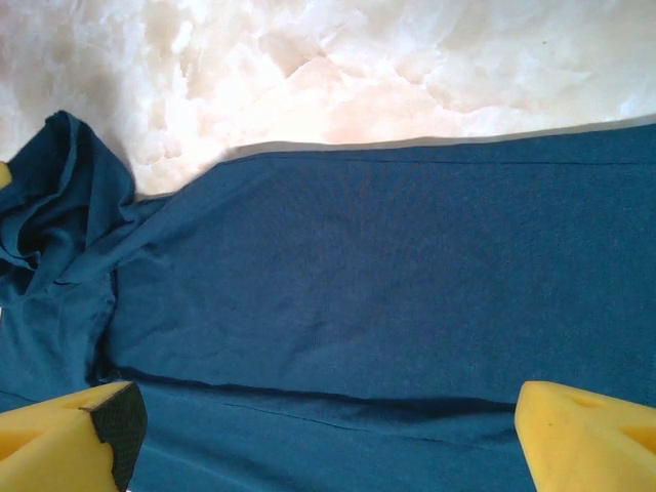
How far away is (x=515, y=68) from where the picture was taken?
0.210 meters

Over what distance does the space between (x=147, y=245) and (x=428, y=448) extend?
25.5cm

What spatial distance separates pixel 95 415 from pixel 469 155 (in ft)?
0.679

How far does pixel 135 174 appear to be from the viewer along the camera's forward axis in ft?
1.125

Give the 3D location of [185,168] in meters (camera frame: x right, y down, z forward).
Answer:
(-0.113, -0.065, 0.317)

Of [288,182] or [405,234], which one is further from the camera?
[288,182]

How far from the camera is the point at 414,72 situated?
9.18 inches

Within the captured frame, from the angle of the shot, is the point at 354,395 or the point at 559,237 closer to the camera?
the point at 559,237

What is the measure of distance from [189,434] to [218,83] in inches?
10.88

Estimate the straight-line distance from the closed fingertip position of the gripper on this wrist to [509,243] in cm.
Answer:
16.0

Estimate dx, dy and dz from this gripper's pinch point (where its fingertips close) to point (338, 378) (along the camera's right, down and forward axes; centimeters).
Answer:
(0.6, 4.9, 17.2)

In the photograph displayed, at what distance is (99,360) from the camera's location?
0.368 meters

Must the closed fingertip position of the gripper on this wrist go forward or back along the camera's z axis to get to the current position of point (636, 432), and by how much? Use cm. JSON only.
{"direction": "back", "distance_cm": 2.4}

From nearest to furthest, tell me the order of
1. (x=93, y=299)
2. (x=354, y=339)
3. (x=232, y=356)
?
(x=354, y=339) < (x=232, y=356) < (x=93, y=299)

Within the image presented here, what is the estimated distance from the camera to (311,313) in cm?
27.2

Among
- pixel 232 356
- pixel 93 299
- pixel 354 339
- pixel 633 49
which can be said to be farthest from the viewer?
pixel 93 299

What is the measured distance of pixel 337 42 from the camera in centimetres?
25.3

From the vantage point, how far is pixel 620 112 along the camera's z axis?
19.1cm

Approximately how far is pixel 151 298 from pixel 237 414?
0.120 metres

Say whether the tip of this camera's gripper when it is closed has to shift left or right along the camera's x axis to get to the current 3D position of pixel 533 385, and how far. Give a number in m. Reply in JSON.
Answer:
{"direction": "right", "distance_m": 0.044}

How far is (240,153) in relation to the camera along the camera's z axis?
29.3 cm

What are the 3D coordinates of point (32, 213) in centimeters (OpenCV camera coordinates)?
(-23.6, -2.9, 31.7)

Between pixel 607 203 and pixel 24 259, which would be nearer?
pixel 607 203

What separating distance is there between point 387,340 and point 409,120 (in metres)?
0.133

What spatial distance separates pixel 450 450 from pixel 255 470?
5.88 inches

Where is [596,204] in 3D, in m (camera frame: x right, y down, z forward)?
(0.132, -0.023, 0.196)

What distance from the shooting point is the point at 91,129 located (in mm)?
336
